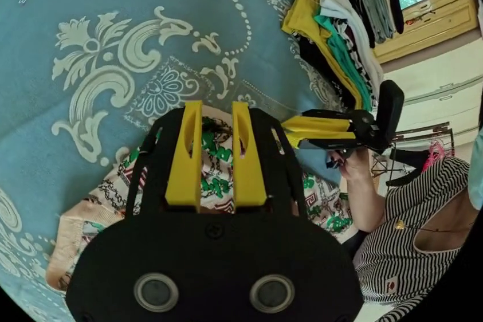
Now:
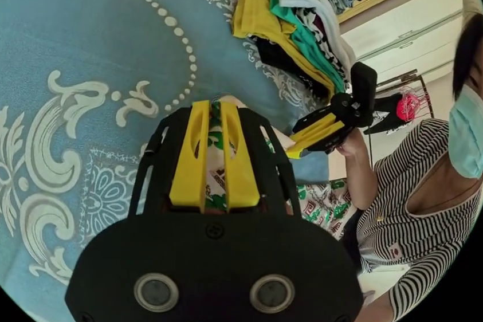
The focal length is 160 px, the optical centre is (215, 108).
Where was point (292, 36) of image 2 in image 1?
[328, 41]
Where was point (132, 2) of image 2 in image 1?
out of view
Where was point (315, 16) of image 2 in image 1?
[347, 26]
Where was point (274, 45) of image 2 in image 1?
[312, 44]
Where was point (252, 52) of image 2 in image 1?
[294, 46]
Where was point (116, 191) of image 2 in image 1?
[175, 87]
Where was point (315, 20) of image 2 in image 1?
[346, 29]
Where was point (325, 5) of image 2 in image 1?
[355, 19]
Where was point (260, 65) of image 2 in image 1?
[299, 58]
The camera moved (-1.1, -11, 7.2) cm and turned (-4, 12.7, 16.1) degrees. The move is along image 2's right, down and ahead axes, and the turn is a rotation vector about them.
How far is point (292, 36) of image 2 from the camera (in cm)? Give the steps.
Match in image 1: (328, 41)
Lens distortion: too large to triangulate
Depth by eye ≈ 29.8 cm
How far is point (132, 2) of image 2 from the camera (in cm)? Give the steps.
Match in image 1: out of view, so can't triangulate
Depth by eye ≈ 19.5 cm
